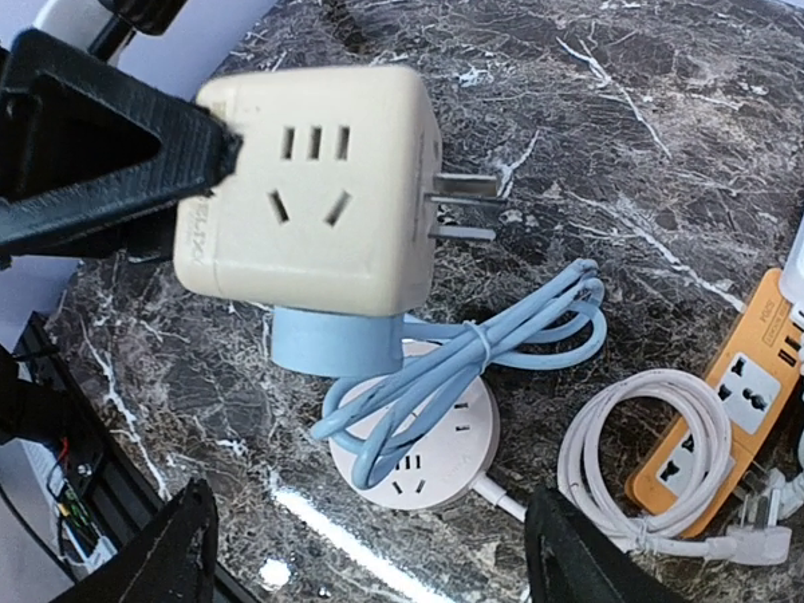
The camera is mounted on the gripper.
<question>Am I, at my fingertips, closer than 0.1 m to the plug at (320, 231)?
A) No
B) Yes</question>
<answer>B</answer>
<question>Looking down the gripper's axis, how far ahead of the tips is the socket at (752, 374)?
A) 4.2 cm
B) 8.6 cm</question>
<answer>B</answer>
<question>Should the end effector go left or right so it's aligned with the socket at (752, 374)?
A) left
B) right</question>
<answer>B</answer>
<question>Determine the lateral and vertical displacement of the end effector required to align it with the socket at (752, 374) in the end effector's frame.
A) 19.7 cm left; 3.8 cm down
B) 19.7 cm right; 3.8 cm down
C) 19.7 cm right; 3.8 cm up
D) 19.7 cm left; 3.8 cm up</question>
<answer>B</answer>
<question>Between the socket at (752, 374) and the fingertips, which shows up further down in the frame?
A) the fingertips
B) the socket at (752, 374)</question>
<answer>A</answer>
